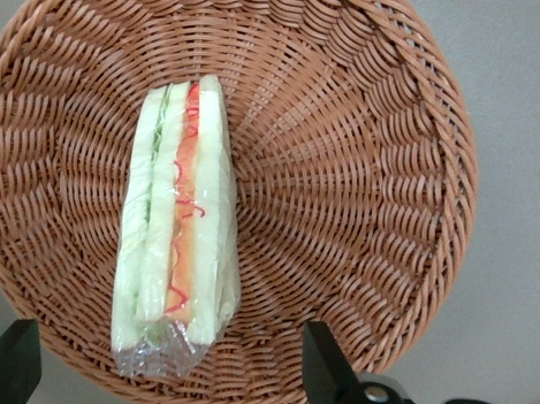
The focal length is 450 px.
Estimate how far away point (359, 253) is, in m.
0.29
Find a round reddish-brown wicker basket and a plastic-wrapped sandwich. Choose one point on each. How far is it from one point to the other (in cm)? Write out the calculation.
Round reddish-brown wicker basket: pixel (355, 155), depth ~ 27.6 cm
Plastic-wrapped sandwich: pixel (177, 287), depth ~ 20.1 cm
Difference across the image ~ 12.2 cm
Depth difference = 27.6 - 20.1 = 7.5 cm
Total distance = sqrt(difference across the image**2 + depth difference**2) = sqrt(12.2**2 + 7.5**2) = 14.3 cm
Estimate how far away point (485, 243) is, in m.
0.29
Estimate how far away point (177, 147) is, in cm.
23.6
